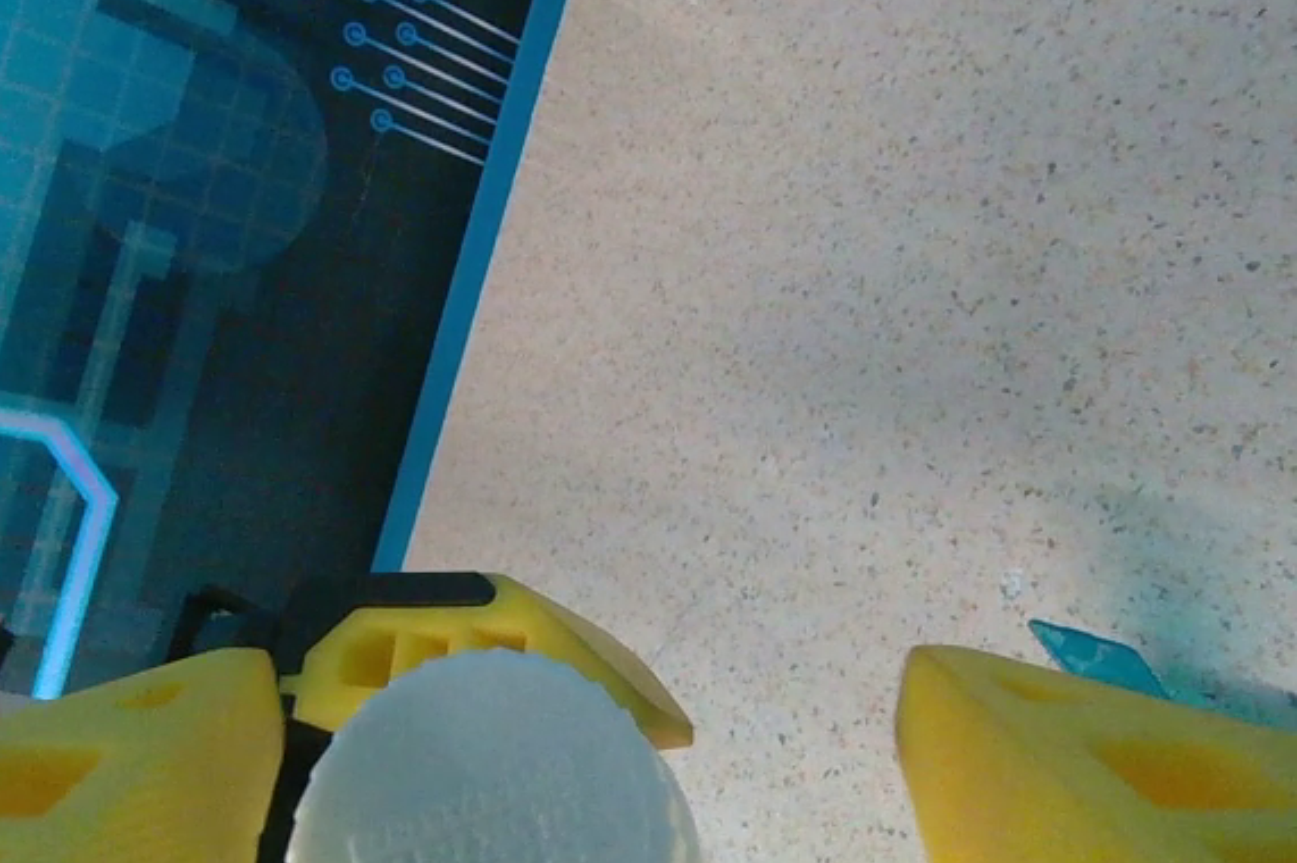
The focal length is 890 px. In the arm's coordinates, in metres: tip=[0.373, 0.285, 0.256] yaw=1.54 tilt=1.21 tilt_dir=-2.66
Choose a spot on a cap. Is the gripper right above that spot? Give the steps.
Cap: pixel (498, 791)
Spot straight below the gripper: (591, 694)
Error right in the image ≈ -0.009 m
Error up in the image ≈ -0.009 m
Image right, in the arm's axes = (cos(yaw), sin(yaw)) = (cos(1.54), sin(1.54)) = (0.031, 1.000)
Image up, in the arm's axes = (-sin(yaw), cos(yaw)) = (-1.000, 0.031)
Move = error right × image right + error up × image up = -0.009 × (0.031, 1.000) + (-0.009) × (-1.000, 0.031) = (0.009, -0.009) m
Goal = tip + move = (0.373, 0.285) + (0.009, -0.009) = (0.382, 0.276) m
Distance to move = √(0.009² + (-0.009)²) = 0.013 m
Lined up (within 0.02 m)? 0.013 < 0.02, so yes
